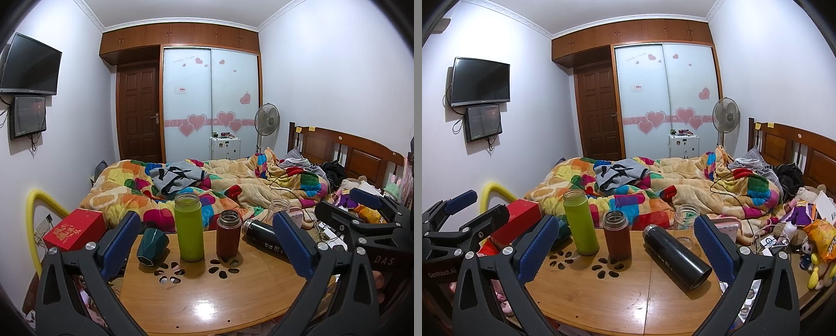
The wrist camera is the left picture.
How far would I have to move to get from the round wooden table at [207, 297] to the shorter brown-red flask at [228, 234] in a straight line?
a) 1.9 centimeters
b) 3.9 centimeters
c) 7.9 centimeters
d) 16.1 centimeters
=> d
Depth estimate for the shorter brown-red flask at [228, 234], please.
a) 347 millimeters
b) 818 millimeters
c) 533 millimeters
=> a
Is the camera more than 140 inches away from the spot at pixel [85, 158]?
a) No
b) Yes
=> a
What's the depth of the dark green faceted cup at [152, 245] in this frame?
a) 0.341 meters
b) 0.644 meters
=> a
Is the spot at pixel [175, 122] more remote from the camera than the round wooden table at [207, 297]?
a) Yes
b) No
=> a
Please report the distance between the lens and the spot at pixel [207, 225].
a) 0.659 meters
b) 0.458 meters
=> a
